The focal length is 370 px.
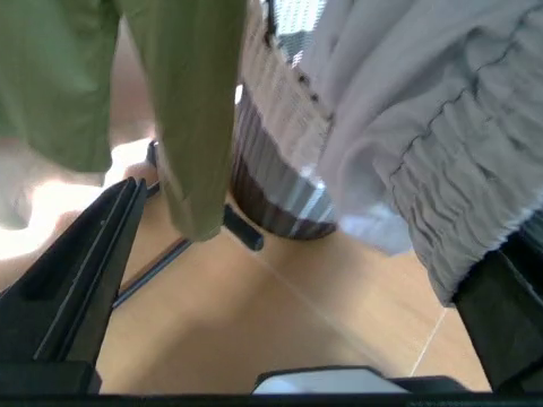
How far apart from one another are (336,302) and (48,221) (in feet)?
2.222

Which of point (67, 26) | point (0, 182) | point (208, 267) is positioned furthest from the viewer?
point (208, 267)

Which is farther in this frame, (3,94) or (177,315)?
(177,315)

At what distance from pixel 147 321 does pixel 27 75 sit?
21.17 inches

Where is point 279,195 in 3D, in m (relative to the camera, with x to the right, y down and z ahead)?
(0.016, -0.018, 0.745)

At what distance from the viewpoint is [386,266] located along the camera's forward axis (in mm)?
923

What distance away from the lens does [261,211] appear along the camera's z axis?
33.24 inches

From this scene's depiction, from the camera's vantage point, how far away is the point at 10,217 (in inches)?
28.77

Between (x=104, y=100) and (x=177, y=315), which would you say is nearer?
(x=104, y=100)

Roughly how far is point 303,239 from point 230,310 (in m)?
0.251

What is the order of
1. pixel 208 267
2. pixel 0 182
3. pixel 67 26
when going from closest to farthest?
pixel 67 26, pixel 0 182, pixel 208 267

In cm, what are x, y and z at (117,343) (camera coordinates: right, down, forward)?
(-30.3, 27.4, 70.9)

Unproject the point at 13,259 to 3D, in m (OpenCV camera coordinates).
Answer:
(-0.551, 0.119, 0.755)

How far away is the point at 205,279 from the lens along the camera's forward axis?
813 millimetres

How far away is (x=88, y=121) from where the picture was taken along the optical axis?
0.409 metres

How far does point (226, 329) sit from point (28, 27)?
2.060 feet

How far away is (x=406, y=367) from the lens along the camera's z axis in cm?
79.4

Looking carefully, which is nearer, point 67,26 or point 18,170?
point 67,26

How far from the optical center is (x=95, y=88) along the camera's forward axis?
1.233ft

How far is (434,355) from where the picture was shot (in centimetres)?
83.0

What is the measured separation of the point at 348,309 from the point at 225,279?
28.5 cm

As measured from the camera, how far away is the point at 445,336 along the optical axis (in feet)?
2.817

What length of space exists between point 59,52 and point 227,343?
1.985 ft
